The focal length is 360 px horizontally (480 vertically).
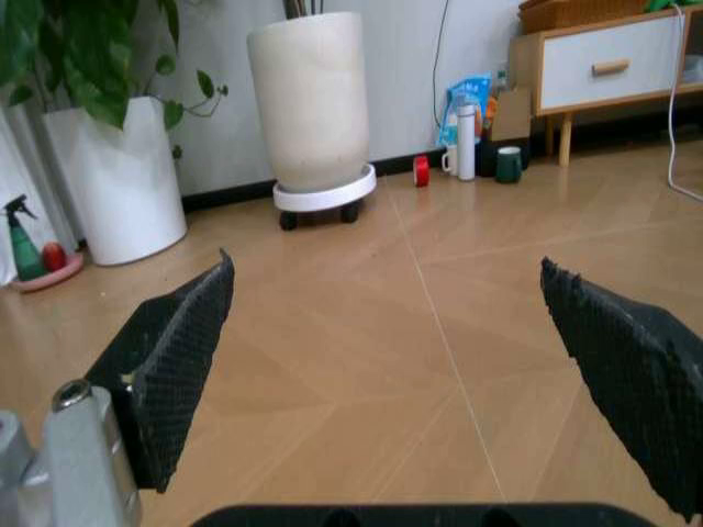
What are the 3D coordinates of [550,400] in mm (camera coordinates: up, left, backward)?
(-153, -309, -538)

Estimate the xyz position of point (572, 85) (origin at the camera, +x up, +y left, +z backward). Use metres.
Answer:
(0.517, -0.850, -1.330)

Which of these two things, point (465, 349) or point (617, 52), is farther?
point (617, 52)

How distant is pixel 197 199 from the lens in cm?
175.5

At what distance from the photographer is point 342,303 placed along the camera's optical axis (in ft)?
2.804

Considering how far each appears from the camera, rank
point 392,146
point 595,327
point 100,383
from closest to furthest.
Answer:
point 100,383
point 595,327
point 392,146

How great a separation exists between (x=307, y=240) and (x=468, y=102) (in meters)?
0.867

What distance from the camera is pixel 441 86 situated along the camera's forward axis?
1634mm

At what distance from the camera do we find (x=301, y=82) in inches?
43.80

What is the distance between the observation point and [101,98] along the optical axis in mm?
1085

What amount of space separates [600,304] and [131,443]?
4.60 inches

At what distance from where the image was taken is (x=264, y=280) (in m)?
1.014

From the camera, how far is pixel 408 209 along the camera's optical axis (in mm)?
1303

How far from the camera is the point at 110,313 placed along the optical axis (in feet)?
3.280

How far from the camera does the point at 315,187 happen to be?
1.227 metres

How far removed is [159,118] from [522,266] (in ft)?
4.198

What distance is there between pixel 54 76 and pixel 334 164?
88.8 centimetres

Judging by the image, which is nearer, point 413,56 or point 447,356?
point 447,356

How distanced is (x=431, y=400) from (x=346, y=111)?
0.825 meters

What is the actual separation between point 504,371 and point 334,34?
0.894 metres

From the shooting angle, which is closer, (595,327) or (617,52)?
(595,327)

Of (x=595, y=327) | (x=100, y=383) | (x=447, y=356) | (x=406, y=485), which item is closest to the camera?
(x=100, y=383)

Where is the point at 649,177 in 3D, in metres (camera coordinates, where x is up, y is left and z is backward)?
(0.231, -1.034, -1.203)
